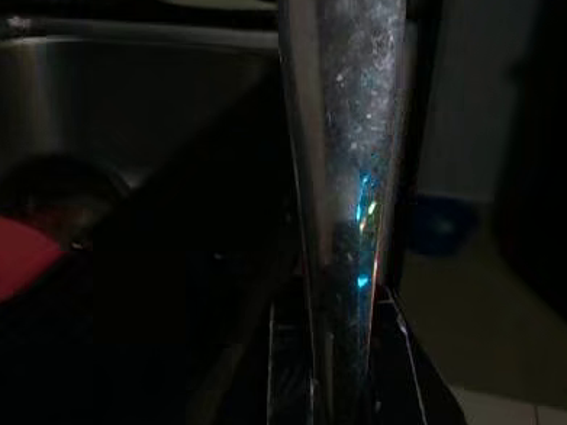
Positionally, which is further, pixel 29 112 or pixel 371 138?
pixel 29 112

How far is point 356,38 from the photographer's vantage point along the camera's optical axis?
78 mm

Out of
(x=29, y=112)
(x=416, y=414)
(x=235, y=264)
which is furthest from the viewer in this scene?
(x=29, y=112)

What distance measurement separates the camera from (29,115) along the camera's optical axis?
66.8 centimetres

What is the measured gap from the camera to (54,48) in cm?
67.0

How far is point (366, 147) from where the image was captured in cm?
7.8

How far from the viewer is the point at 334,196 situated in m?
0.076

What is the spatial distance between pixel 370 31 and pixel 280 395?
0.159ft

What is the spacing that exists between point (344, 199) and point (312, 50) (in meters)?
0.020

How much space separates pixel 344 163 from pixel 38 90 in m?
0.667

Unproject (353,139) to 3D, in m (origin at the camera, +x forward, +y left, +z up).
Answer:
(0.078, -0.009, 0.010)

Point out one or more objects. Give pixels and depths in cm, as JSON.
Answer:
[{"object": "spoon", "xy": [344, 141], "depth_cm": 7.8}]

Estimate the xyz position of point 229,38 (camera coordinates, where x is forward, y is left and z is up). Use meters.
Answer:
(0.645, 0.058, 0.189)

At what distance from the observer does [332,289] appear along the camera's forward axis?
7.5 centimetres

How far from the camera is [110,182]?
524 mm

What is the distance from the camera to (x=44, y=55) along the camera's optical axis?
26.22 inches

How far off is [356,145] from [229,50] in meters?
0.589

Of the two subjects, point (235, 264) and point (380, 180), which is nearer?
point (380, 180)
